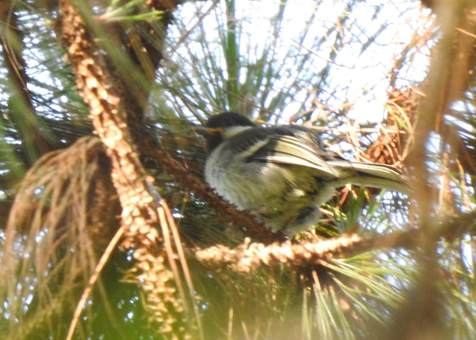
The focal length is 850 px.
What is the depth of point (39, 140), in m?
0.340
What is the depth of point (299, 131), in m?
0.468
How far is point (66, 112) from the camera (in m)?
0.367
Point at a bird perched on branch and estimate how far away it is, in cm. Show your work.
Pixel: (282, 170)
Opposite edges: (208, 154), (405, 192)
Span in the image = √((405 - 208)² + (192 - 154)²) = 201 px
Physical span ≈ 11.2 cm
Distance = focal length × physical span / span in the image = 850 × 11.2 / 201 = 47.4 cm
